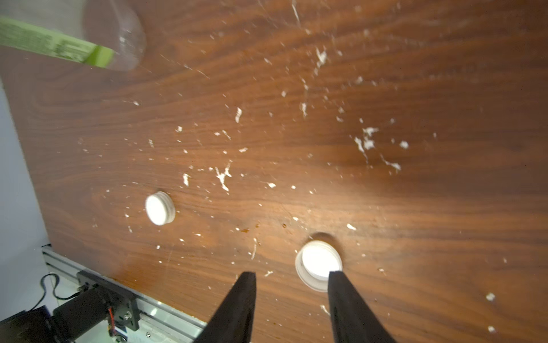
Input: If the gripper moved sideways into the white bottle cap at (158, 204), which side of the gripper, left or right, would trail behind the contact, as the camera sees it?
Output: right
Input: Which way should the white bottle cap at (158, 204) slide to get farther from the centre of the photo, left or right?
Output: left
